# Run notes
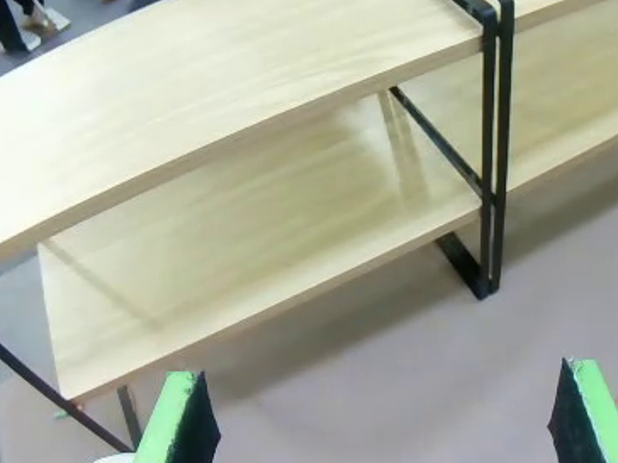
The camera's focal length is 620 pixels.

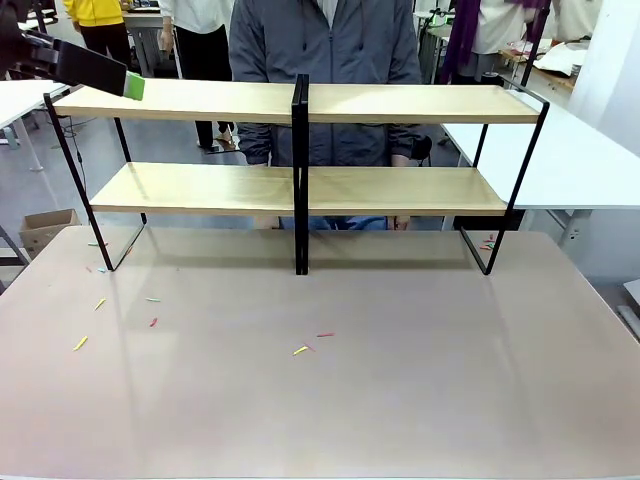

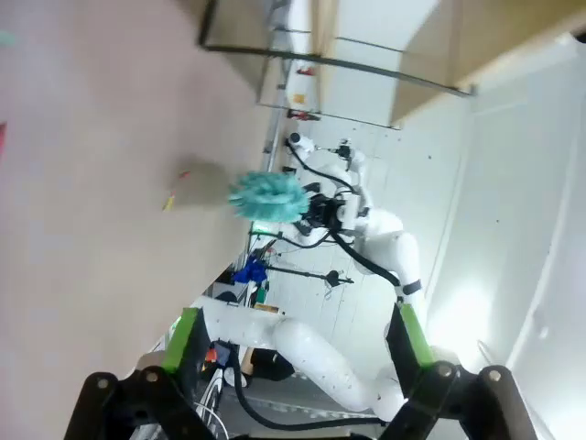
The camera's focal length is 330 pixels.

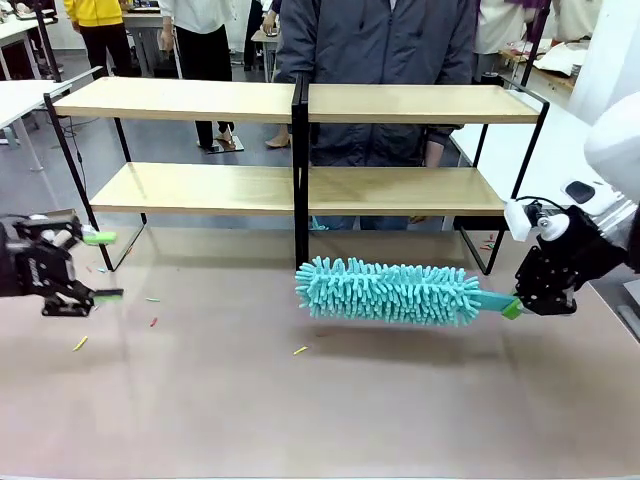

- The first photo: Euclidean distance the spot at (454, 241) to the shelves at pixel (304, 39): 351 millimeters
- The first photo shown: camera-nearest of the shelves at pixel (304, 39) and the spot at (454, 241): the shelves at pixel (304, 39)
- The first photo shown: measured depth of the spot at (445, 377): 594 millimeters
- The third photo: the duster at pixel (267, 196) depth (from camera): 428 millimeters
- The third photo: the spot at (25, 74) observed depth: 140 millimeters
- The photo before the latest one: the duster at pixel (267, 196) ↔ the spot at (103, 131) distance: 229 millimeters
